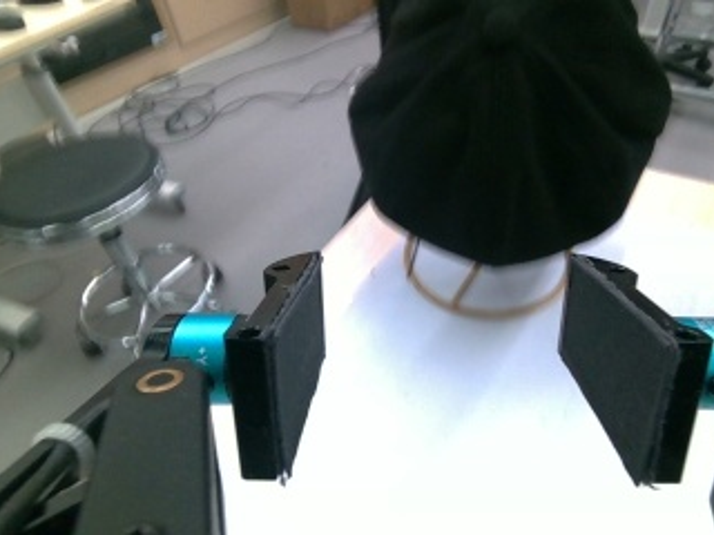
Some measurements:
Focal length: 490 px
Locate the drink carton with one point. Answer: Not in view
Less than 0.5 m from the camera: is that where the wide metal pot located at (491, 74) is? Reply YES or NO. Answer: Not in this picture
Find the distance between the black hat located at (509, 119) and the camera. (Unit: m) Number only. Answer: 0.269
